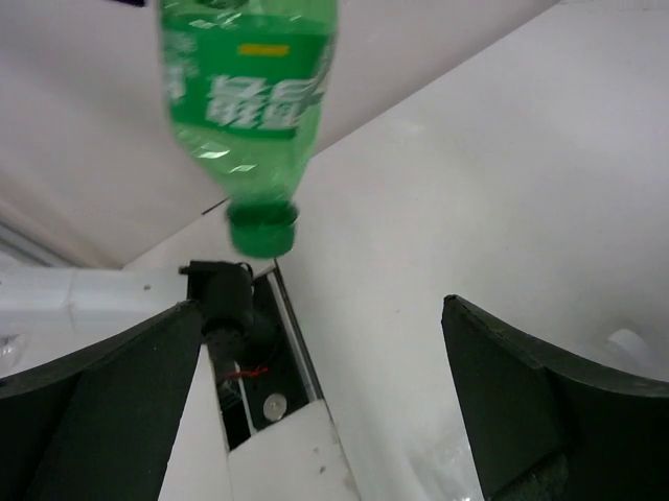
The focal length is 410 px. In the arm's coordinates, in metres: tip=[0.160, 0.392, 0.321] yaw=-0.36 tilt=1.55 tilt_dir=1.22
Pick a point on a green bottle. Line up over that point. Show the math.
Green bottle: pixel (247, 62)
Going straight down, the gripper lands at: (463, 466)
Gap right in the picture ≈ 0.008 m, ignoring height (the point only appears left of the landing spot because of the viewpoint)
Gap up in the picture ≈ 0.044 m
Picture right, in the arm's axes = (cos(yaw), sin(yaw)) = (cos(-0.36), sin(-0.36)) = (0.936, -0.352)
Picture up, in the arm's axes = (-sin(yaw), cos(yaw)) = (0.352, 0.936)
Move = gap right × picture right + gap up × picture up = 0.008 × (0.936, -0.352) + 0.044 × (0.352, 0.936) = (0.023, 0.038) m
New position = tip + move = (0.160, 0.392) + (0.023, 0.038) = (0.183, 0.430) m
Distance to move = √(0.023² + 0.038²) = 0.044 m
Lined up before moving (within 0.02 m)? 0.044 ≥ 0.02, so no
